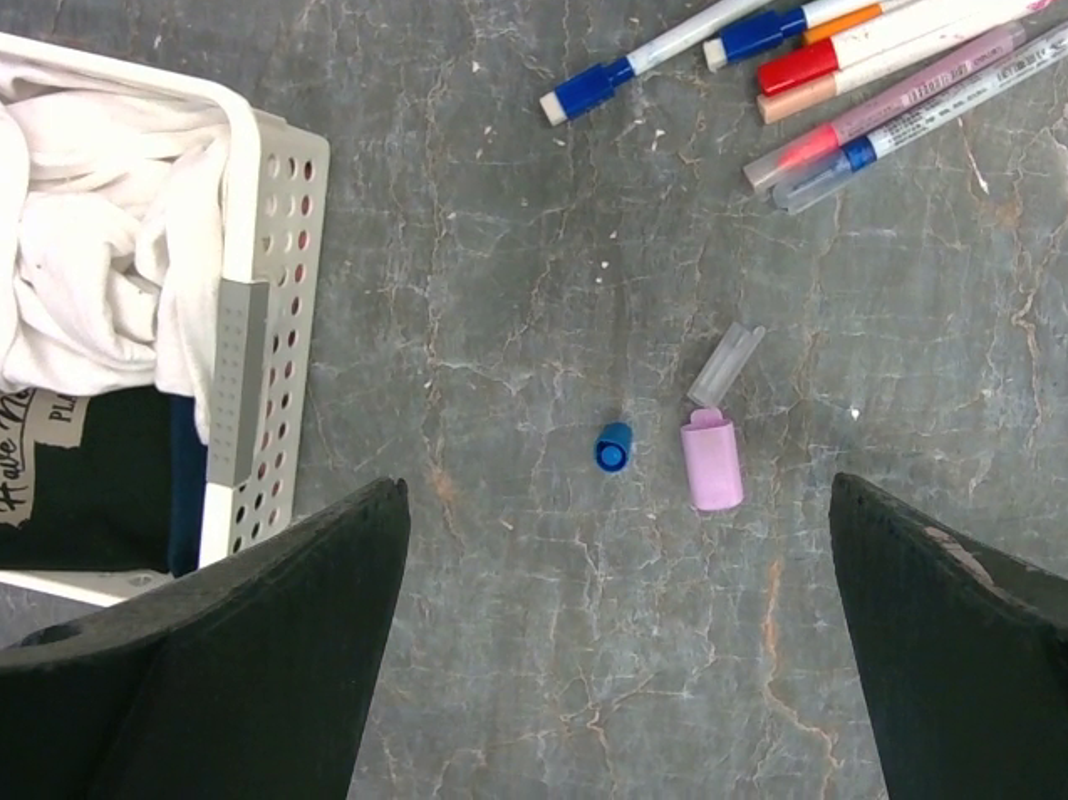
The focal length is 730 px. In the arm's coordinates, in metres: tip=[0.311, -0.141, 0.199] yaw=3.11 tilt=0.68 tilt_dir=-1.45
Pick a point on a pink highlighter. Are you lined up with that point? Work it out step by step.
Pink highlighter: at (710, 431)
Spot straight below the gripper: (670, 351)
Gap right in the picture ~ 0.018 m
Gap up in the picture ~ -0.033 m
Picture right, in the arm's axes = (cos(yaw), sin(yaw)) = (cos(3.11), sin(3.11)) = (-1.000, 0.032)
Picture up, in the arm's axes = (-sin(yaw), cos(yaw)) = (-0.032, -1.000)
Move = gap right * picture right + gap up * picture up = 0.018 * (-1.000, 0.032) + (-0.033) * (-0.032, -1.000) = (-0.017, 0.034) m
Goal = tip + move = (0.311, -0.141) + (-0.017, 0.034) = (0.294, -0.107) m
Length of the move = sqrt((-0.017)**2 + 0.034**2) = 0.038 m
Lined up (within 0.02 m)? 0.038 >= 0.02, so no
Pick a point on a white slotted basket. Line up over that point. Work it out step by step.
White slotted basket: at (280, 170)
Spot straight below the gripper: (670, 351)
Gap right in the picture ~ -0.149 m
Gap up in the picture ~ 0.078 m
Picture right, in the arm's axes = (cos(yaw), sin(yaw)) = (cos(3.11), sin(3.11)) = (-1.000, 0.032)
Picture up, in the arm's axes = (-sin(yaw), cos(yaw)) = (-0.032, -1.000)
Move = gap right * picture right + gap up * picture up = -0.149 * (-1.000, 0.032) + 0.078 * (-0.032, -1.000) = (0.147, -0.083) m
Goal = tip + move = (0.311, -0.141) + (0.147, -0.083) = (0.458, -0.224) m
Length of the move = sqrt(0.147**2 + (-0.083)**2) = 0.169 m
Lined up before moving (within 0.02 m)? 0.169 >= 0.02, so no
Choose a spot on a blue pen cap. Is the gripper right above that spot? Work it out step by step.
Blue pen cap: at (585, 91)
Spot straight below the gripper: (670, 351)
Gap right in the picture ~ -0.034 m
Gap up in the picture ~ 0.110 m
Picture right, in the arm's axes = (cos(yaw), sin(yaw)) = (cos(3.11), sin(3.11)) = (-1.000, 0.032)
Picture up, in the arm's axes = (-sin(yaw), cos(yaw)) = (-0.032, -1.000)
Move = gap right * picture right + gap up * picture up = -0.034 * (-1.000, 0.032) + 0.110 * (-0.032, -1.000) = (0.030, -0.111) m
Goal = tip + move = (0.311, -0.141) + (0.030, -0.111) = (0.341, -0.252) m
Length of the move = sqrt(0.030**2 + (-0.111)**2) = 0.115 m
Lined up (within 0.02 m)? 0.115 >= 0.02, so no
